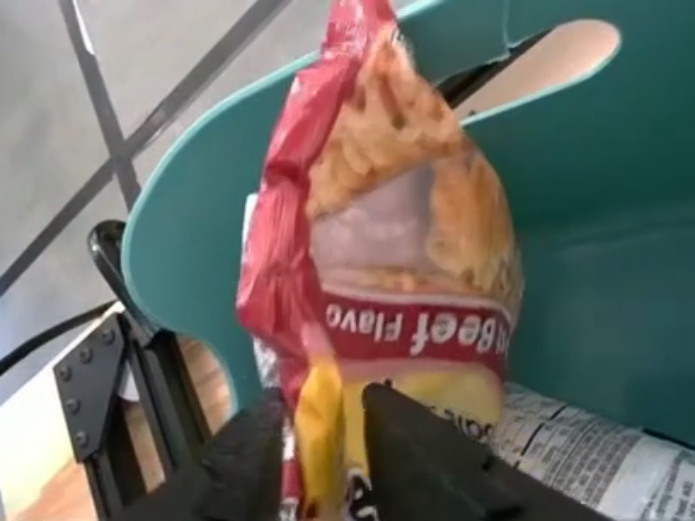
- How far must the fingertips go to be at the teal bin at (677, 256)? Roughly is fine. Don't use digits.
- Six inches
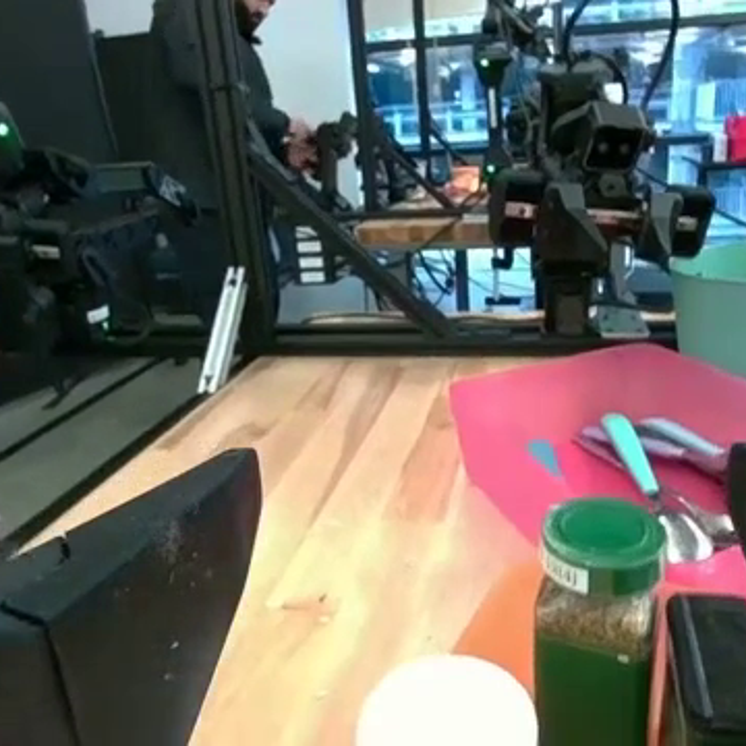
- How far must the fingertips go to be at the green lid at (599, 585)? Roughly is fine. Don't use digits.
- Five inches
